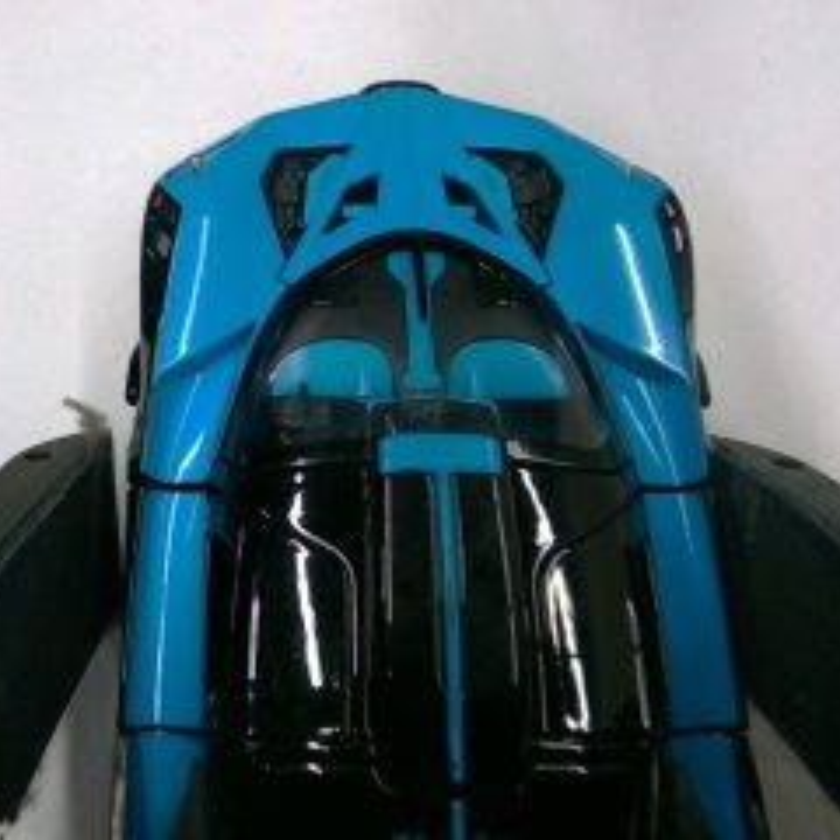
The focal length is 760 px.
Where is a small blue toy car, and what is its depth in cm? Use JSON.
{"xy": [432, 663], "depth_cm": 6.2}
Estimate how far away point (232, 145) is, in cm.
8.8
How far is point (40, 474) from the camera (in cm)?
8.0
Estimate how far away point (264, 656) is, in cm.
6.5
